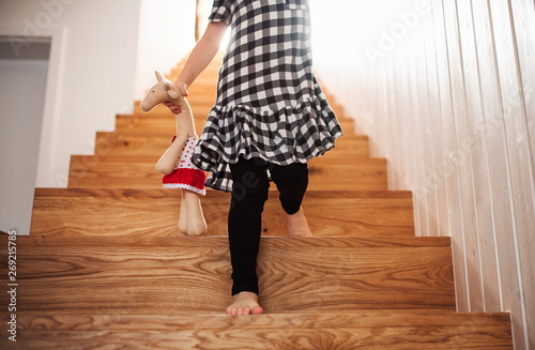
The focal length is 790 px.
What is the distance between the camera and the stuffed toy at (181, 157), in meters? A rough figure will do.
Approx. 1.96 m
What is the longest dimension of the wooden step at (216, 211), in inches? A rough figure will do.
Approx. 40 in
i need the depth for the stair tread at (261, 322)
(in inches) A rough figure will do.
Approx. 61 in
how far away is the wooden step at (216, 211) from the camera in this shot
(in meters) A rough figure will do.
Approx. 2.12 m
